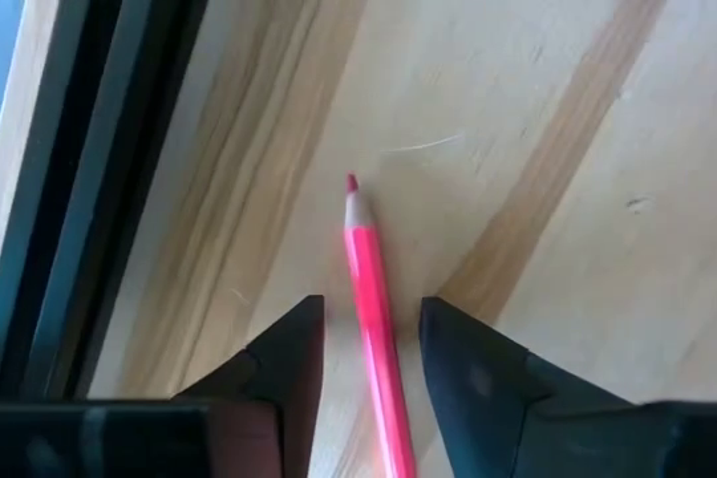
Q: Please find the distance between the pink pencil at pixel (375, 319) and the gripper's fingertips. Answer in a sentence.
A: Right now, the pink pencil at pixel (375, 319) is 0.5 inches from the gripper tips.
